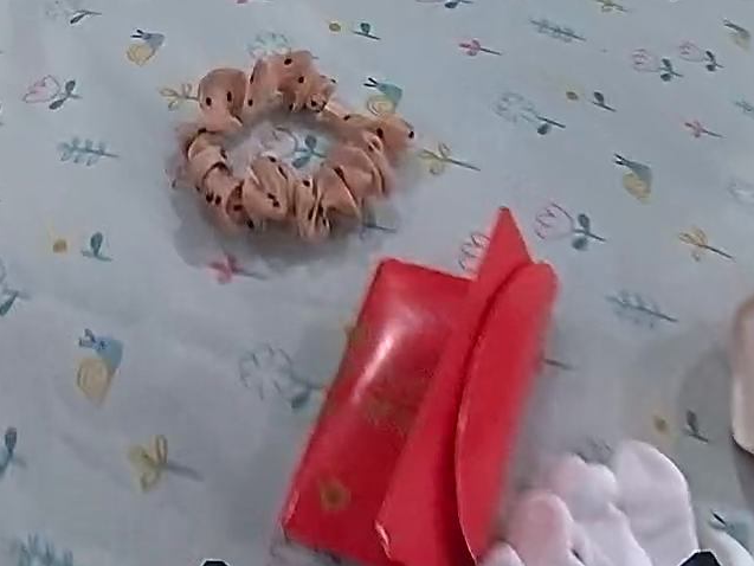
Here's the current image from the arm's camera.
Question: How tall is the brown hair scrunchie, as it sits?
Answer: Around 0.017 metres.

